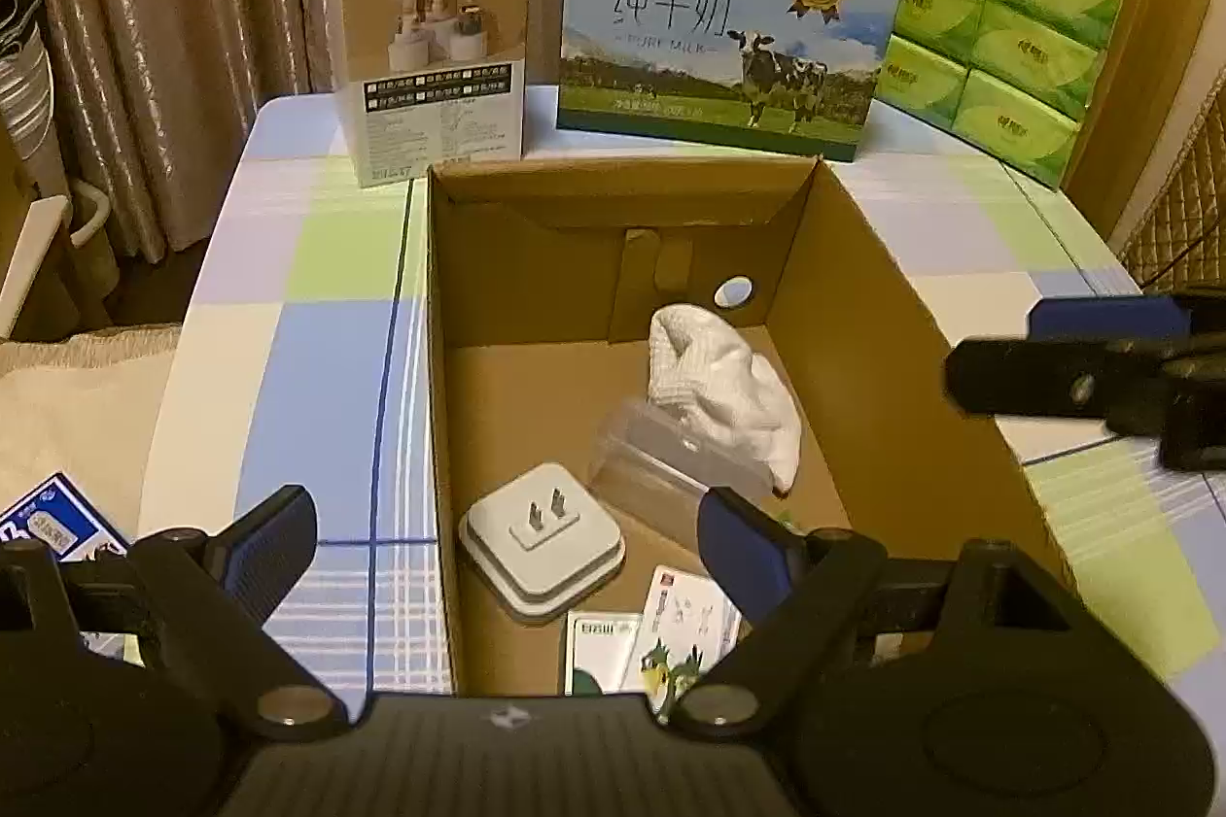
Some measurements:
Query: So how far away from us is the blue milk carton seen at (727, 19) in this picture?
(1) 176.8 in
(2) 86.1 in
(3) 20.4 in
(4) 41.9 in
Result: (3) 20.4 in
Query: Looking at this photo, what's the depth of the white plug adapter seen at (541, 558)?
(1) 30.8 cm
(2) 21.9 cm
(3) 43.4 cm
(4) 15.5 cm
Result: (1) 30.8 cm
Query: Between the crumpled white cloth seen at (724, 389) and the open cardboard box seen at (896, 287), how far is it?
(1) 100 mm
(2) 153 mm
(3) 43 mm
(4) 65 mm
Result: (1) 100 mm
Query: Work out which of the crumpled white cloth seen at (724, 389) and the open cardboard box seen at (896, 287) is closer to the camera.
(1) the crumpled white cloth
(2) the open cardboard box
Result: (2) the open cardboard box
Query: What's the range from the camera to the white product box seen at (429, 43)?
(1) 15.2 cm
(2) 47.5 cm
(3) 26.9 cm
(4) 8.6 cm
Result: (2) 47.5 cm
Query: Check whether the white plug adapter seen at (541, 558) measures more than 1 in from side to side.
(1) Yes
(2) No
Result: (1) Yes
